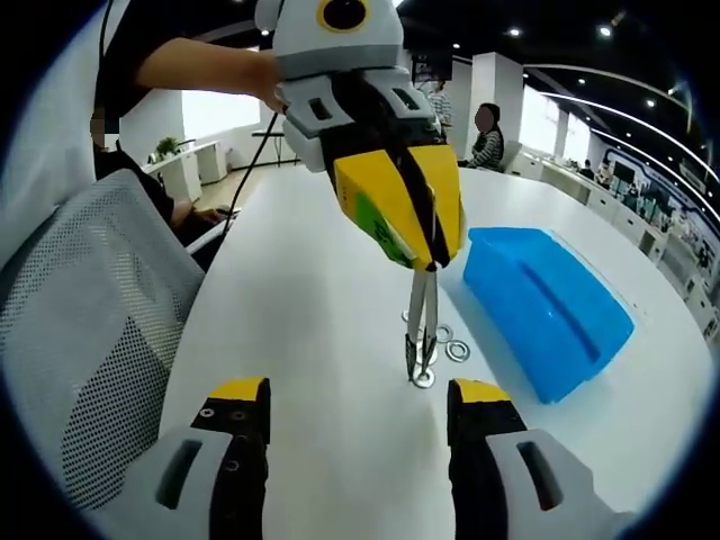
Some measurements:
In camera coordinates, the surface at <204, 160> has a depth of 292.7 cm.
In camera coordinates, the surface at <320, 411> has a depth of 12.4 cm.
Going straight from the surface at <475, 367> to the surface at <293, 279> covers 17.5 cm.
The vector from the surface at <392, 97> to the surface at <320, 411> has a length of 18.1 cm.
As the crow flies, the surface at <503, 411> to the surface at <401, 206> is 8.7 cm.
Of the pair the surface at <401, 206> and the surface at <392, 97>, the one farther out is the surface at <392, 97>.
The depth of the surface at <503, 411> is 6.8 cm.
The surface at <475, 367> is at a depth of 14.7 cm.
